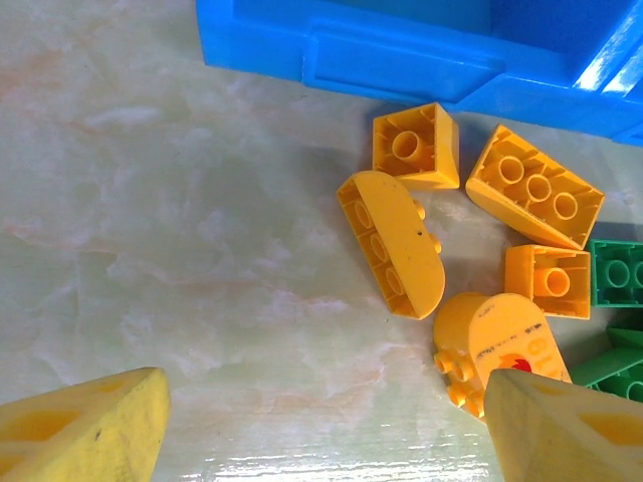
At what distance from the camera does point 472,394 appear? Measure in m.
0.166 meters

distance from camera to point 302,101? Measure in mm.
189 millimeters

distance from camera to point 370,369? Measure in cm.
18.2 centimeters

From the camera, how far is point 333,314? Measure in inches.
7.1 inches

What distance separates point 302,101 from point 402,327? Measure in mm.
118 millimeters

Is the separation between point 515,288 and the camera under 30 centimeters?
Yes

